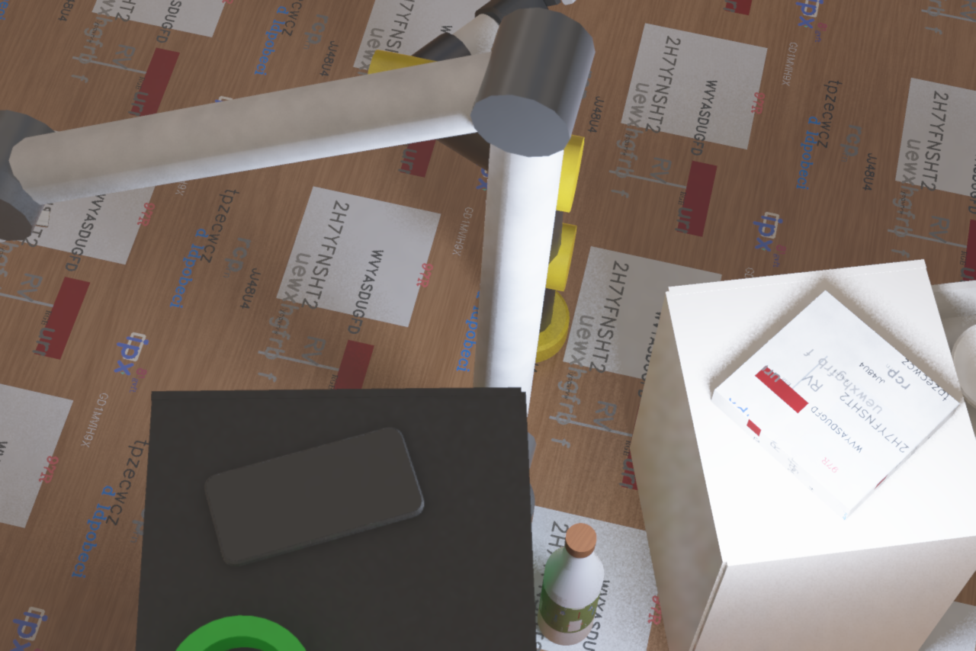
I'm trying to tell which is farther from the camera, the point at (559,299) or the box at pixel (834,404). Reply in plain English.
Comparing how far the point at (559,299) and the box at pixel (834,404) are from the camera, the farther is the point at (559,299).
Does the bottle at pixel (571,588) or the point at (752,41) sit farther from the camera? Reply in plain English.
Checking the bottle at pixel (571,588) against the point at (752,41), the farther from the camera turns out to be the point at (752,41).
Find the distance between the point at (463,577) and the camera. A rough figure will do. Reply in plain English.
The point at (463,577) appears at a camera distance of 137 cm.
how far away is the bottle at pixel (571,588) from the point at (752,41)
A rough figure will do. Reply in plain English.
From the point at (752,41) to the bottle at pixel (571,588) it is 85 cm.
